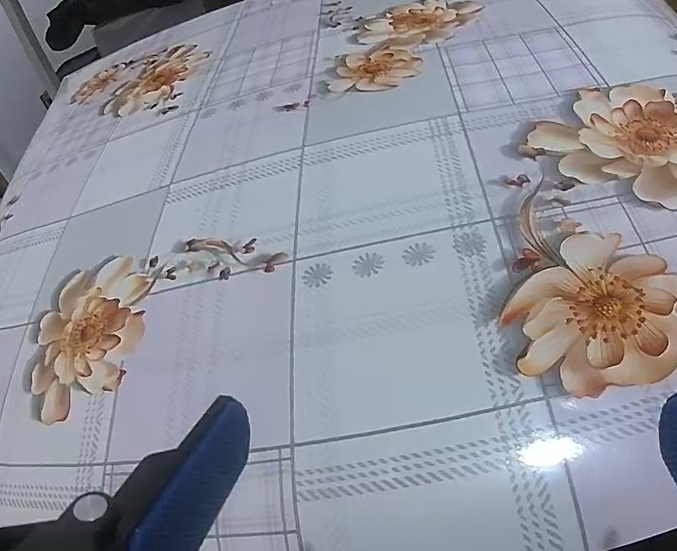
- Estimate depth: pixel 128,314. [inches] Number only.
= 10.9
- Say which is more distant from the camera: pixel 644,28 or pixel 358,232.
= pixel 644,28
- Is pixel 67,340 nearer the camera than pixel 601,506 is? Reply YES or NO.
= NO.
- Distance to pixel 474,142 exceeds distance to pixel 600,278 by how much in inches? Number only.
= 3.2
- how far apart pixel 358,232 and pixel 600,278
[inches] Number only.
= 4.8
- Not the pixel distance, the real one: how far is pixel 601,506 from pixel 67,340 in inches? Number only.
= 11.4
